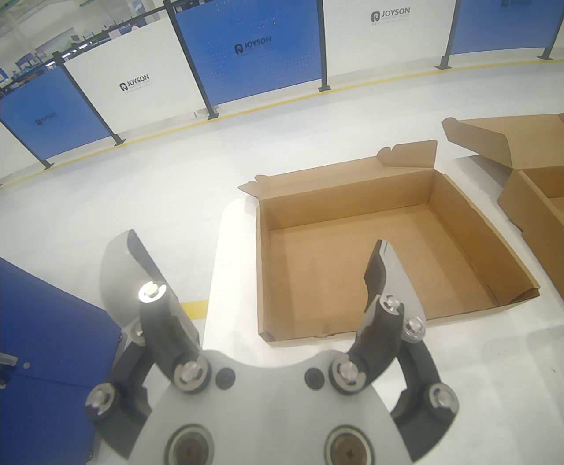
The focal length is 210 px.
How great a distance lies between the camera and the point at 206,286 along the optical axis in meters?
1.315

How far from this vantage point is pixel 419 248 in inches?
13.04

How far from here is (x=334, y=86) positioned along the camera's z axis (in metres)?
2.791

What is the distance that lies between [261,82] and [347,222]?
10.041 feet

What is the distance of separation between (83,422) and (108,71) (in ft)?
11.740

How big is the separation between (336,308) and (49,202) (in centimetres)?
372.9

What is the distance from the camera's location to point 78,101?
2712 millimetres

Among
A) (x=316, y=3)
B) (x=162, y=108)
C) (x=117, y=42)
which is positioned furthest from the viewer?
(x=162, y=108)

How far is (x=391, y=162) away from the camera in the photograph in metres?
0.507

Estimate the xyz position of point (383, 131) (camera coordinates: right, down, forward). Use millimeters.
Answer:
(1008, -927, 1896)

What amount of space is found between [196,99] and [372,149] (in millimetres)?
2503

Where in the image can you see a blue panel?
(39, 334)

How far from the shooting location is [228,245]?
1.383ft

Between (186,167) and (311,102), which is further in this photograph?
(311,102)

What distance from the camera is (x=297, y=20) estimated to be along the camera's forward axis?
86.93 inches

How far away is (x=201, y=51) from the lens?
95.08 inches

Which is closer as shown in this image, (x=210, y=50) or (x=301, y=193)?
(x=301, y=193)

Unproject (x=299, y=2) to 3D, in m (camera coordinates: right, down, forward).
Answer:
(0.278, -2.437, 2.073)
